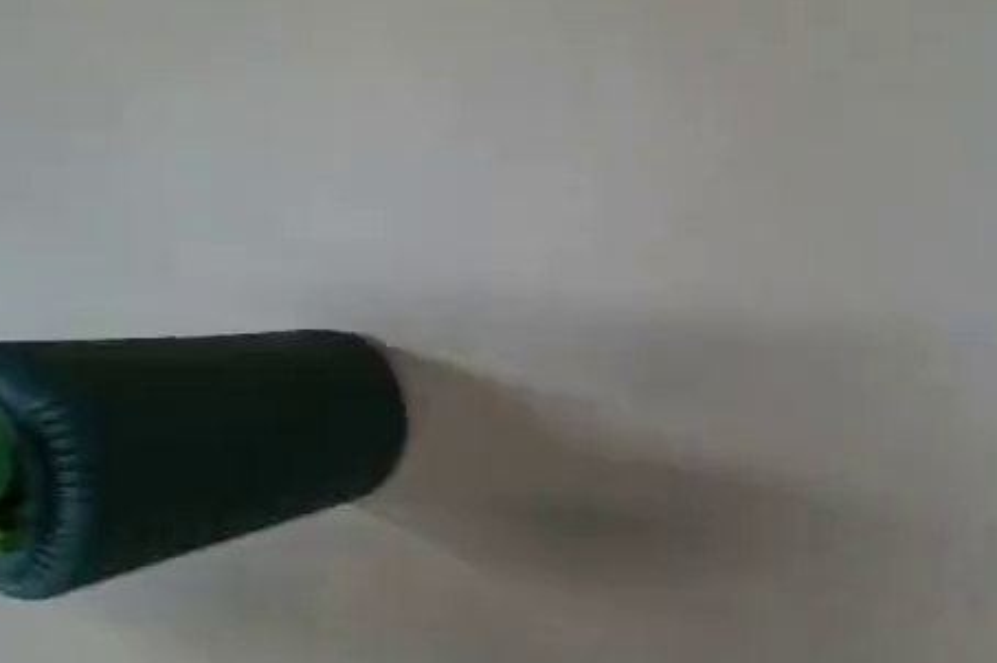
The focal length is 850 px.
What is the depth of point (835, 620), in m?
0.380
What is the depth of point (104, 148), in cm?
53.6
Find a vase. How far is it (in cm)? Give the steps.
Position in the image: (187, 451)
Opposite edges: (157, 339), (199, 550)
Size in pixels = √((199 − 157)² + (550 − 339)²) = 215 px
Physical size ≈ 9.1 cm
Depth = focal length × physical size / size in pixels = 850 × 9.1 / 215 = 36.0 cm
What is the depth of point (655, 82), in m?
0.391
